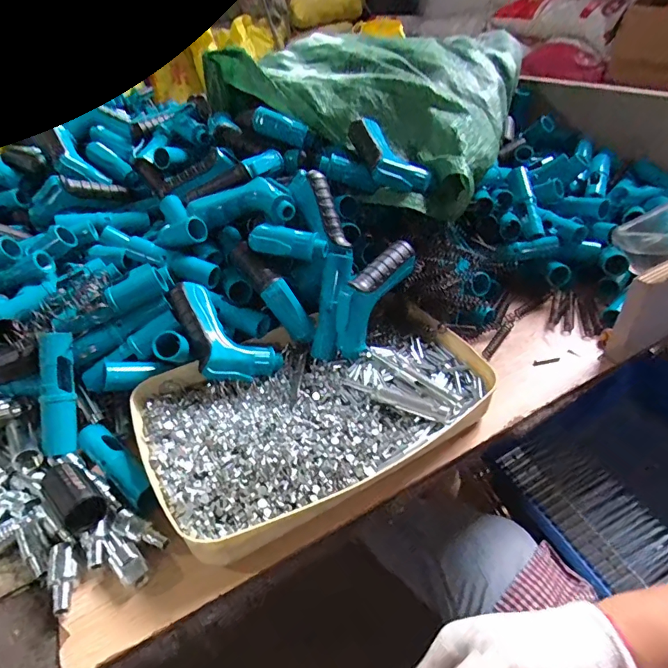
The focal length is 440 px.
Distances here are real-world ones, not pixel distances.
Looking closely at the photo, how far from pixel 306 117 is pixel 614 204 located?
457 millimetres

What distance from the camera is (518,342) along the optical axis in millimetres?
550

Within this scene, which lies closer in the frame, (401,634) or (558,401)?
(558,401)

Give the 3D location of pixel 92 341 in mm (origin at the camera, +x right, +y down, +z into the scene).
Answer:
(-254, 8, 461)

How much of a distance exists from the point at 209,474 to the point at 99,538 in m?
0.104

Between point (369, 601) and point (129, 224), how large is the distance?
0.659 m

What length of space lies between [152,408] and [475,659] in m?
0.357

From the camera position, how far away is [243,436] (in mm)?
396

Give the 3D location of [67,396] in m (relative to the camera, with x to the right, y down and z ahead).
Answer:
(-0.267, 0.063, 0.439)

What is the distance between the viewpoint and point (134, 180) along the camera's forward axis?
0.681 metres

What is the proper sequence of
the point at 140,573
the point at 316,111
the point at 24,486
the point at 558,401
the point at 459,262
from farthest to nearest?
the point at 316,111 → the point at 459,262 → the point at 558,401 → the point at 24,486 → the point at 140,573

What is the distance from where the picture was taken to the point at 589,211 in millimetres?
637

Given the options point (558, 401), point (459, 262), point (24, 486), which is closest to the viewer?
point (24, 486)

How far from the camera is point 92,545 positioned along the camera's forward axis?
1.180 feet

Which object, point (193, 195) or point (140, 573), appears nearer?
point (140, 573)

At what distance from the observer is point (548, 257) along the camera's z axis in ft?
1.966

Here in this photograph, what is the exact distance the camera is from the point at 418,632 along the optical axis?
2.049ft

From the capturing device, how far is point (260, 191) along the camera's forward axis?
51.2 cm

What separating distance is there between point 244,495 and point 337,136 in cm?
46.2

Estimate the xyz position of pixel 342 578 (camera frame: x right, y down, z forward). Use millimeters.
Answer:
(12, 380, 680)

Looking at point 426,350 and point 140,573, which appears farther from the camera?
point 426,350

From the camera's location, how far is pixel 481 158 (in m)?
0.552

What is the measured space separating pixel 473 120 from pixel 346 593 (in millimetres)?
707
